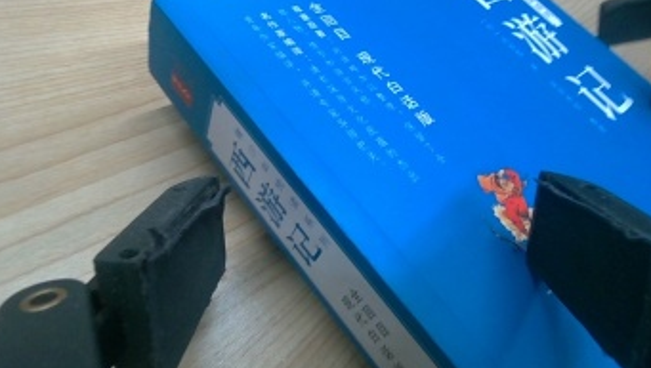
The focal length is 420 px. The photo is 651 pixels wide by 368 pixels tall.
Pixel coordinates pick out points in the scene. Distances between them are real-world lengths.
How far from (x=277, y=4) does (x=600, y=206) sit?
103mm

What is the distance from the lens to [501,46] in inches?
6.12

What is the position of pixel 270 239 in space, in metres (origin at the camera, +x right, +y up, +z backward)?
(-0.018, -0.018, -0.133)

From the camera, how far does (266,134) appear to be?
0.325 feet

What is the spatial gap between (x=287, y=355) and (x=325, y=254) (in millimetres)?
37

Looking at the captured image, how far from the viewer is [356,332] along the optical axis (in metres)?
0.101

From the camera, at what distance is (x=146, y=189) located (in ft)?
0.422

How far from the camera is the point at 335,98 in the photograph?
0.113m

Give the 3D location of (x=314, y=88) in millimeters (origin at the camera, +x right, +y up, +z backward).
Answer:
(-3, 26, -112)

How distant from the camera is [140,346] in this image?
0.210 ft

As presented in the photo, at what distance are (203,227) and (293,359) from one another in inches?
2.15

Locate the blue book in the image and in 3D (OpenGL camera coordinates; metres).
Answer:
(357, 107), at (0.009, 0.021, -0.113)

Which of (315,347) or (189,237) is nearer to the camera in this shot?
(189,237)

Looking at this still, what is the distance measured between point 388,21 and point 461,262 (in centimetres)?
8.7

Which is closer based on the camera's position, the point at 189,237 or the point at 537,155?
the point at 189,237

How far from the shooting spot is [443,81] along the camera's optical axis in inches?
5.21

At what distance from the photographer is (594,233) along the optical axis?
71 mm

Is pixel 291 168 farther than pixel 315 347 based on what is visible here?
No
